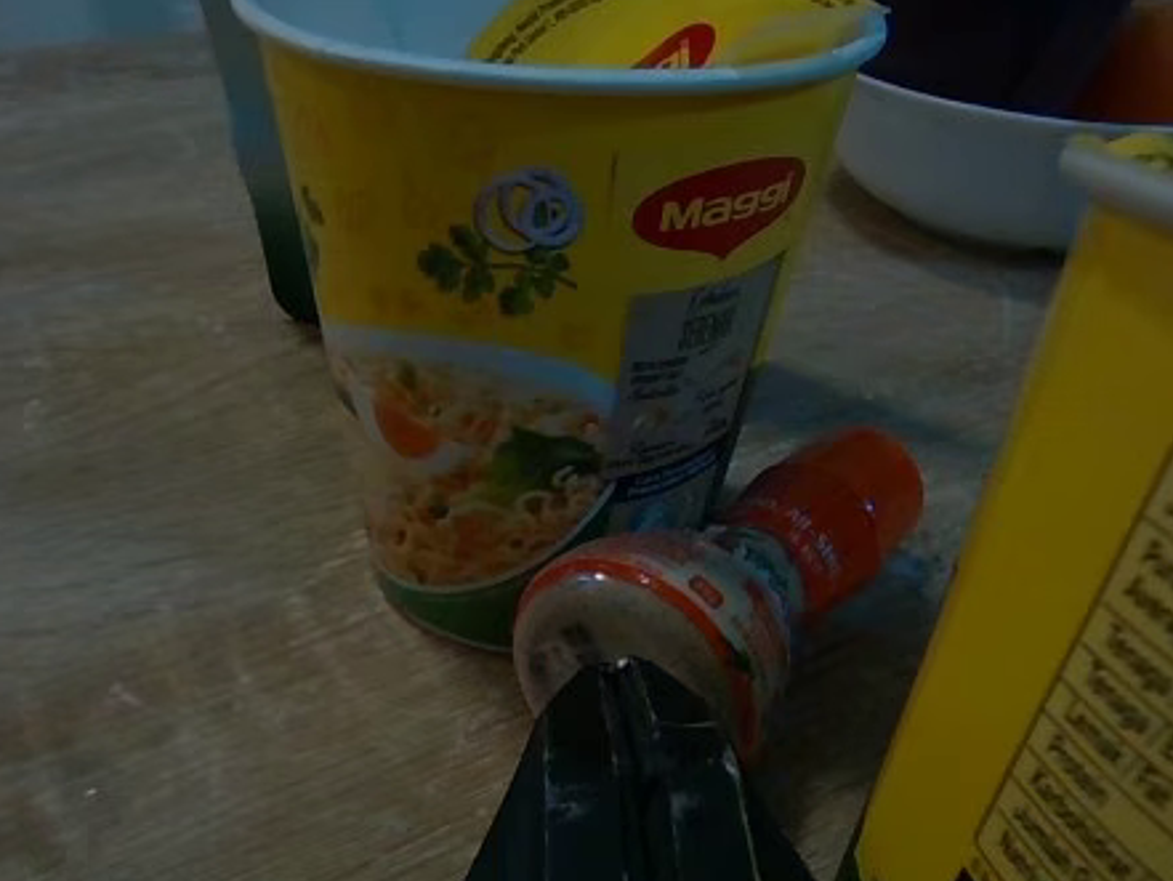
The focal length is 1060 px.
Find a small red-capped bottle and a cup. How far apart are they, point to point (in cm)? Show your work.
Small red-capped bottle: at (714, 602), depth ≈ 15.7 cm
Cup: at (549, 243), depth ≈ 14.4 cm
Difference across the image ≈ 5.6 cm
Depth difference = 15.7 - 14.4 = 1.3 cm
Total distance = √(difference across the image² + depth difference²) = √(5.6² + 1.3²) = 5.7 cm
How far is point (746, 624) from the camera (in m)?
0.159
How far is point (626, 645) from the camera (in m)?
0.162
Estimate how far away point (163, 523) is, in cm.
23.2
